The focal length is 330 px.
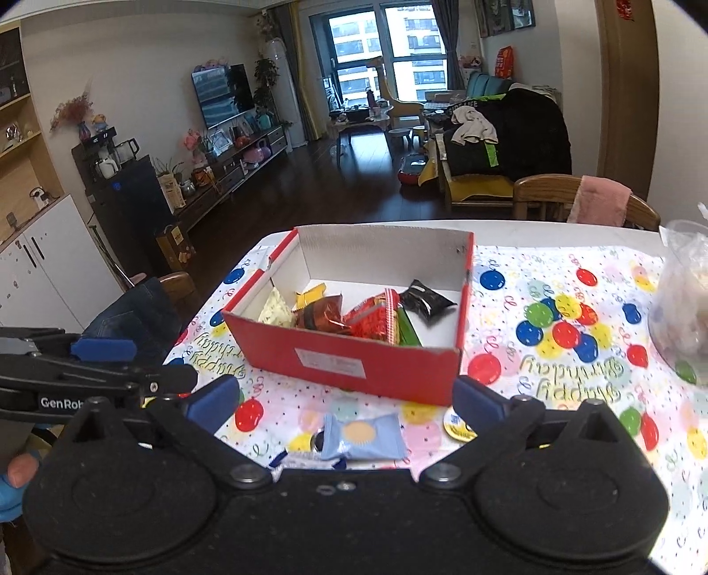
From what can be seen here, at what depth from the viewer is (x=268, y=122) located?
12.807 ft

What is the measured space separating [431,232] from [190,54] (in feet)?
12.240

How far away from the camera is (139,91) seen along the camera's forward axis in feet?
6.650

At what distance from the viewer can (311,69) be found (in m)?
3.958

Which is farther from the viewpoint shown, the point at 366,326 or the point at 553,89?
the point at 553,89

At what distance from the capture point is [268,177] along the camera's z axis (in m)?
3.602

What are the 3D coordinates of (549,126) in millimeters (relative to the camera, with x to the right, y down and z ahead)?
(1182, -1025, 1460)

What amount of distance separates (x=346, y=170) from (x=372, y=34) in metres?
2.621

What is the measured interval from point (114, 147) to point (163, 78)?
1.074 meters

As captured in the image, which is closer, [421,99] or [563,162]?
[563,162]

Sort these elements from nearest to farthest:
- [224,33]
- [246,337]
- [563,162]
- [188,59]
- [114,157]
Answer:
[246,337]
[563,162]
[114,157]
[188,59]
[224,33]

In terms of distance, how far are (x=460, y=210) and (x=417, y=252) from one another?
5.926 ft

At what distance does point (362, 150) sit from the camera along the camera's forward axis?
3.748 metres

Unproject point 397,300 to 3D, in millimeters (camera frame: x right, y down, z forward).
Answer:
(65, -1, 428)

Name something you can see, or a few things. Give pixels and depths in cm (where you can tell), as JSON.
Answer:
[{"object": "yellow packet", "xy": [458, 424]}, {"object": "light blue packet", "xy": [363, 437], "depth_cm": 32.1}, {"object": "red cardboard box", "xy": [349, 358], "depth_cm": 34.3}]

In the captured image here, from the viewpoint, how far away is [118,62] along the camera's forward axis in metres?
1.698

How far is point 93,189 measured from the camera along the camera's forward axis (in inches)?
68.80

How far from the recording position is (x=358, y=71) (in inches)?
161.10
